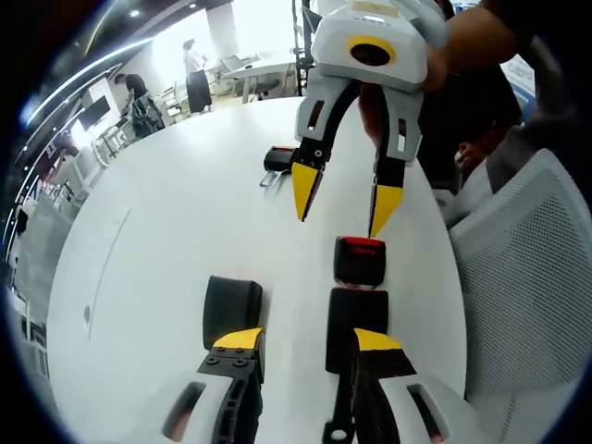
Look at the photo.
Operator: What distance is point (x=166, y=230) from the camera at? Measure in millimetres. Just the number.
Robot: 243
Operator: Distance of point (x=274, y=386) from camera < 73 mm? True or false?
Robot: False.
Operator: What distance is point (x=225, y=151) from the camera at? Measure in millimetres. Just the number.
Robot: 335
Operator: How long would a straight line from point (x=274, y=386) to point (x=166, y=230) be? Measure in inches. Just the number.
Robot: 10.0
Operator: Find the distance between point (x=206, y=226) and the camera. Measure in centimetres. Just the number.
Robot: 23.9
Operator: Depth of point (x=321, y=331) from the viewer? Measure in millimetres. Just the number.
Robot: 165
